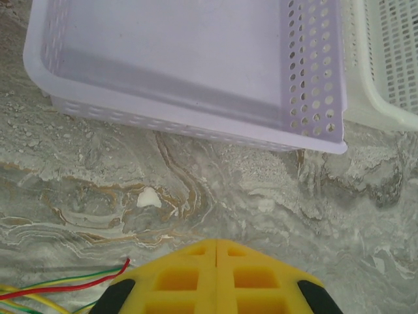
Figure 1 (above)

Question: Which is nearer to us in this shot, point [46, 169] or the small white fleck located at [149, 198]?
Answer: point [46, 169]

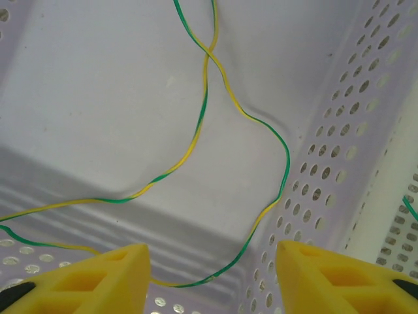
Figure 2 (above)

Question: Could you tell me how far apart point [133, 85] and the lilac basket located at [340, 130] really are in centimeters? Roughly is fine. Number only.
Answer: 15

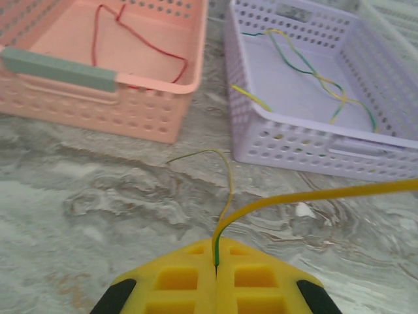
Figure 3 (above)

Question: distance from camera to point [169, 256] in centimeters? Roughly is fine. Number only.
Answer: 8

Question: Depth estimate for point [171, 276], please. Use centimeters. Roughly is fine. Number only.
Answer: 7

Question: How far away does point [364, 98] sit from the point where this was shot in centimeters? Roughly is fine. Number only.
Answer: 42

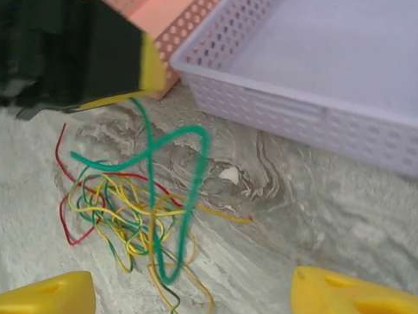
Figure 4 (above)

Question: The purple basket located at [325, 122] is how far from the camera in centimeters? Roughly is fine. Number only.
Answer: 30

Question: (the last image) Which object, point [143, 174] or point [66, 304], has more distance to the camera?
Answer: point [143, 174]

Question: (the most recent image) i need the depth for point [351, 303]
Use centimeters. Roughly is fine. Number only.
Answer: 7

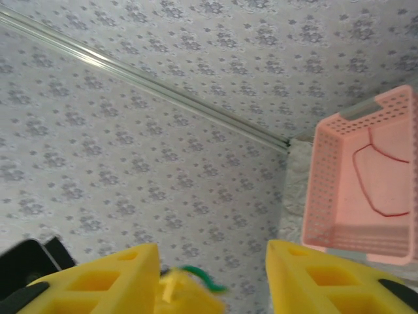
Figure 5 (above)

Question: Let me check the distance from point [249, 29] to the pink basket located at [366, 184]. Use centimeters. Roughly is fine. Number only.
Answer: 40

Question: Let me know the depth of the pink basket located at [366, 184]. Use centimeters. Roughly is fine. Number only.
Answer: 52

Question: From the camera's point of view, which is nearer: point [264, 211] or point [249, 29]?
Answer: point [249, 29]

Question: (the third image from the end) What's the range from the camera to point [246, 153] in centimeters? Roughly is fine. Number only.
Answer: 27

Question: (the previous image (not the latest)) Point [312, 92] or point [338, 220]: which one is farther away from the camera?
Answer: point [312, 92]

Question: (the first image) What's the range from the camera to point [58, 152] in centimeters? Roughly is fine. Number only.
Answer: 19

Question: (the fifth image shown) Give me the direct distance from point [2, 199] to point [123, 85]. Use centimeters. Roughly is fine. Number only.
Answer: 40

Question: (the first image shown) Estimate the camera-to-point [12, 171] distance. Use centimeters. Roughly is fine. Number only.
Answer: 18

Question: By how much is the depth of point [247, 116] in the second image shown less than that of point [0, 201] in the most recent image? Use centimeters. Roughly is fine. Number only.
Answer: 34

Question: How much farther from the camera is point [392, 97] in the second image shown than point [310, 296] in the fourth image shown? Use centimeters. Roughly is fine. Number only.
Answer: 4

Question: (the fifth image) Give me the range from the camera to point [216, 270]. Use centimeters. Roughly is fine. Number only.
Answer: 69

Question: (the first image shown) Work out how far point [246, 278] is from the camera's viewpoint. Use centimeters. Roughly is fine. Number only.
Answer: 7

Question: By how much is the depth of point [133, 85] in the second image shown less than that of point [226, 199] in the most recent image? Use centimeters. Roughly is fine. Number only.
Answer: 56

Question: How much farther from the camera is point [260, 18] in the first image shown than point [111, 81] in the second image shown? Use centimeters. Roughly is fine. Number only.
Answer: 12

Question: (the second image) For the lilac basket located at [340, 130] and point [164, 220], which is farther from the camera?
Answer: point [164, 220]

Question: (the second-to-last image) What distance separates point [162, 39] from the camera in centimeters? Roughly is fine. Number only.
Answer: 39

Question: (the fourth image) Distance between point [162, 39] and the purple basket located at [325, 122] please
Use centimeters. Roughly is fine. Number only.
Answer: 21

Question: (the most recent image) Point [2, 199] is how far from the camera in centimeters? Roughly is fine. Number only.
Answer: 54

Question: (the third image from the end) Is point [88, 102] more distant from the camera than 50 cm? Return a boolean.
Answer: false

